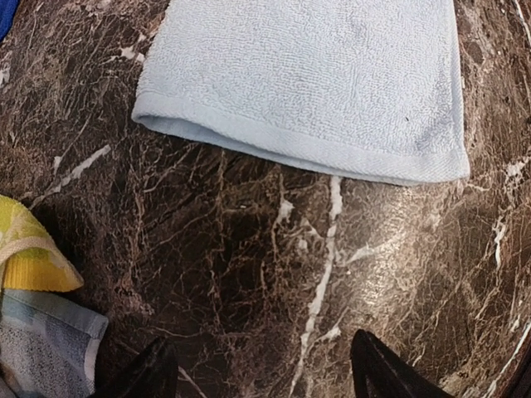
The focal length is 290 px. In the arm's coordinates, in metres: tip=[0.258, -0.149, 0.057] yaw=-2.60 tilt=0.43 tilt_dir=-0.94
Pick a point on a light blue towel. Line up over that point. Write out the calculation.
Light blue towel: at (51, 336)
Going straight down, the gripper lands at: (268, 307)
Gap right in the image ≈ -0.125 m
Gap up in the image ≈ -0.024 m
Image right, in the arm's axes = (cos(yaw), sin(yaw)) = (cos(-2.60), sin(-2.60)) = (-0.857, -0.516)
Image up, in the arm's axes = (-sin(yaw), cos(yaw)) = (0.516, -0.857)
Move = gap right · image right + gap up · image up = -0.125 · (-0.857, -0.516) + (-0.024) · (0.516, -0.857) = (0.095, 0.085) m
Goal = tip + move = (0.258, -0.149) + (0.095, 0.085) = (0.353, -0.064) m
Length of the move = √(0.095² + 0.085²) = 0.127 m
Lined up before the move (within 0.02 m)? 0.127 ≥ 0.02, so no
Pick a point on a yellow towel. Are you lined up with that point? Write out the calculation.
Yellow towel: at (36, 265)
Going straight down, the gripper lands at: (268, 307)
Gap right in the image ≈ -0.142 m
Gap up in the image ≈ 0.016 m
Image right, in the arm's axes = (cos(yaw), sin(yaw)) = (cos(-2.60), sin(-2.60)) = (-0.857, -0.516)
Image up, in the arm's axes = (-sin(yaw), cos(yaw)) = (0.516, -0.857)
Move = gap right · image right + gap up · image up = -0.142 · (-0.857, -0.516) + 0.016 · (0.516, -0.857) = (0.130, 0.060) m
Goal = tip + move = (0.258, -0.149) + (0.130, 0.060) = (0.388, -0.089) m
Length of the move = √(0.130² + 0.060²) = 0.143 m
Lined up (within 0.02 m)? 0.143 ≥ 0.02, so no
